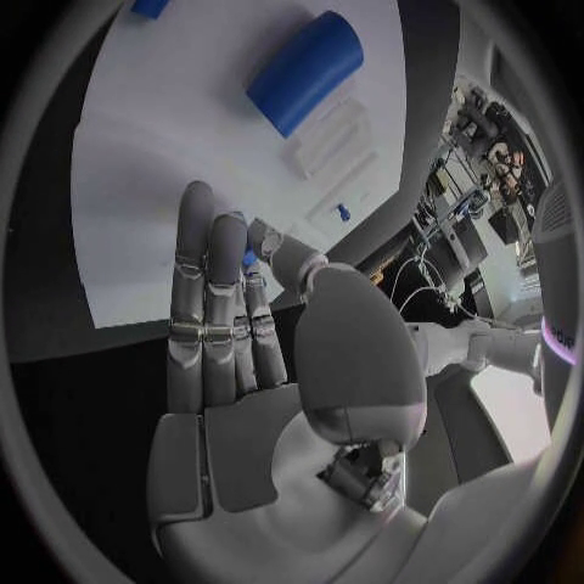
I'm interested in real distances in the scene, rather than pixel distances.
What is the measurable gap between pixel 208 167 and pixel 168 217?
0.043m

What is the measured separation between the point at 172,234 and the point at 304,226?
166 mm

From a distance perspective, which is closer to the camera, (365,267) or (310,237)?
(310,237)

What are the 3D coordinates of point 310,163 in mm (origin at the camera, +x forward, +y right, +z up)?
(134, 21, 96)

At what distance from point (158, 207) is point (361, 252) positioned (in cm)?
59.9

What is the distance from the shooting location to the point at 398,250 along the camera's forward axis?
126.2cm

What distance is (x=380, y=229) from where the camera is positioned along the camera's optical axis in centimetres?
43.8

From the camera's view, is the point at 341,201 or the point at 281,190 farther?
the point at 341,201

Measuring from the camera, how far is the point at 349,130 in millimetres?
117

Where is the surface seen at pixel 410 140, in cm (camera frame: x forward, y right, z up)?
(16.2, 18.3, 18.0)

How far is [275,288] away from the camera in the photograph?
1.219 feet

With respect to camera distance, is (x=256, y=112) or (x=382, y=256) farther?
(x=382, y=256)

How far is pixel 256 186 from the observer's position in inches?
4.99

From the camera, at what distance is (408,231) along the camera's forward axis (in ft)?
3.725

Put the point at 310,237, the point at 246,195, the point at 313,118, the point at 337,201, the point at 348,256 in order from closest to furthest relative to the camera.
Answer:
the point at 313,118 < the point at 246,195 < the point at 337,201 < the point at 310,237 < the point at 348,256

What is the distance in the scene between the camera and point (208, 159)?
87 millimetres

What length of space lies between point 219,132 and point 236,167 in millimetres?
26

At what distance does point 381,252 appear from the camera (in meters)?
1.258

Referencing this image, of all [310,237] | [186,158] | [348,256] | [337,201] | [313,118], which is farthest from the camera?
[348,256]

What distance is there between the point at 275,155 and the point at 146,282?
0.530ft

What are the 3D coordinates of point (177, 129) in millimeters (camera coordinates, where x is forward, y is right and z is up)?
(63, -64, 75)

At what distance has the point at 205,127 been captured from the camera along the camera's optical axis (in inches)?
2.82

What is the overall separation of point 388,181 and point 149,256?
0.336 metres
